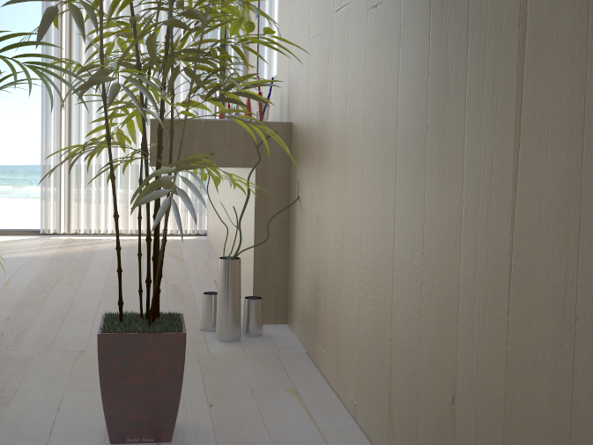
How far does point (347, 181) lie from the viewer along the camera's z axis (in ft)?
6.95

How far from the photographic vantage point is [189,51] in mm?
1666

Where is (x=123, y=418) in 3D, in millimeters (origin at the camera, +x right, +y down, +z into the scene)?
(-397, 449, 1799)

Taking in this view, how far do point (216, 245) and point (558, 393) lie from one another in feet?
12.0

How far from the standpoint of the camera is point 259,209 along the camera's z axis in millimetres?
2955

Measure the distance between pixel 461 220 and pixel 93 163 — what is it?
13.9 feet

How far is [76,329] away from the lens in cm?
284

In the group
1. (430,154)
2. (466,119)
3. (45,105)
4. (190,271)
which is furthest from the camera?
(45,105)

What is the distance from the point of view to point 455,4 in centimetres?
138

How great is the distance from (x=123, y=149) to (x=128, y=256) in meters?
2.59

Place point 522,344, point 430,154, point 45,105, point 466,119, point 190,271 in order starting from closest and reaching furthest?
1. point 522,344
2. point 466,119
3. point 430,154
4. point 190,271
5. point 45,105

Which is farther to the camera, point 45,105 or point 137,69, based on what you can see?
point 45,105

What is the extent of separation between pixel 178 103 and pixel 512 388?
833 millimetres

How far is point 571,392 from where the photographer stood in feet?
3.35

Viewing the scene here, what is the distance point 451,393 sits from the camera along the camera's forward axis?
141cm

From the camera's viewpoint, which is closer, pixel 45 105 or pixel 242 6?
pixel 242 6

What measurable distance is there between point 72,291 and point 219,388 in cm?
150

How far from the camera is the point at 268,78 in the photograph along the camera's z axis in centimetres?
352

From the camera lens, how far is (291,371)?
243 cm

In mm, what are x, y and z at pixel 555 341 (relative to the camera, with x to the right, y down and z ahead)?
(338, 155, 1056)

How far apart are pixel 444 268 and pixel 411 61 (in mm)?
446

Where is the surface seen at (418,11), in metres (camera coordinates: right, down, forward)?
(0.24, -0.42, 1.57)

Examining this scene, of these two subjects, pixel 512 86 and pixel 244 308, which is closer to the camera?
pixel 512 86
